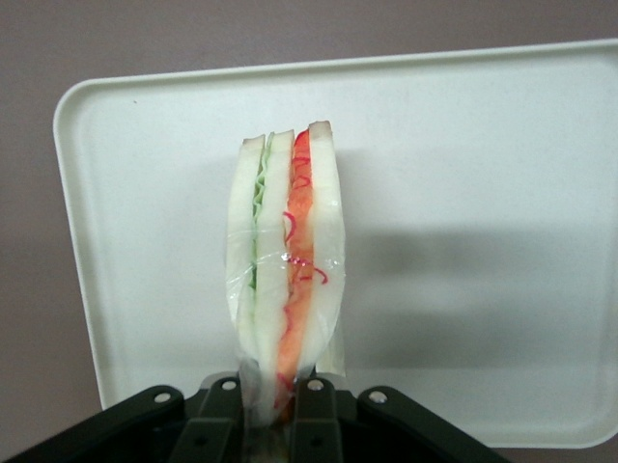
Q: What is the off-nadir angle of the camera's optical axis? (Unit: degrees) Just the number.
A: 11
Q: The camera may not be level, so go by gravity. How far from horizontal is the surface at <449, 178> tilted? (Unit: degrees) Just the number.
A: 0
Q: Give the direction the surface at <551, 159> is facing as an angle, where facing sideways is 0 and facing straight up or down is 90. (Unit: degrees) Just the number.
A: 90
